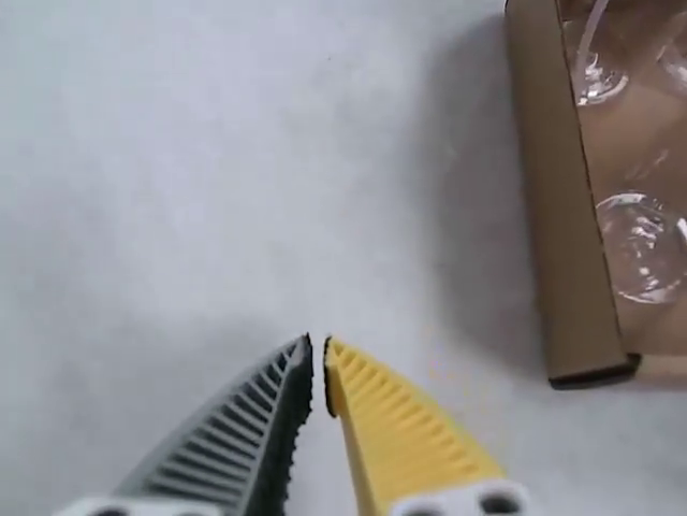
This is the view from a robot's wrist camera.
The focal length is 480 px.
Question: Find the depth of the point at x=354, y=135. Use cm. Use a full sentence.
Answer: The estimated depth of the point at x=354, y=135 from the camera is 18.9 cm.

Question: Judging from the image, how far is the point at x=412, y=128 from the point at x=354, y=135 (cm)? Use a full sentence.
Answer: Between the point at x=412, y=128 and the point at x=354, y=135, the distance is 2.3 cm.

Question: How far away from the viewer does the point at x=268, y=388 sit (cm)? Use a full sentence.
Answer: Looking through the camera, the point at x=268, y=388 is about 10.8 cm away.

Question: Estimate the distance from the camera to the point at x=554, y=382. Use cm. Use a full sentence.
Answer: The z-distance from the camera to the point at x=554, y=382 is 15.0 cm.

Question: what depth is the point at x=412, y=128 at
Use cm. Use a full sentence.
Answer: The camera is separated from the point at x=412, y=128 by 18.9 cm.

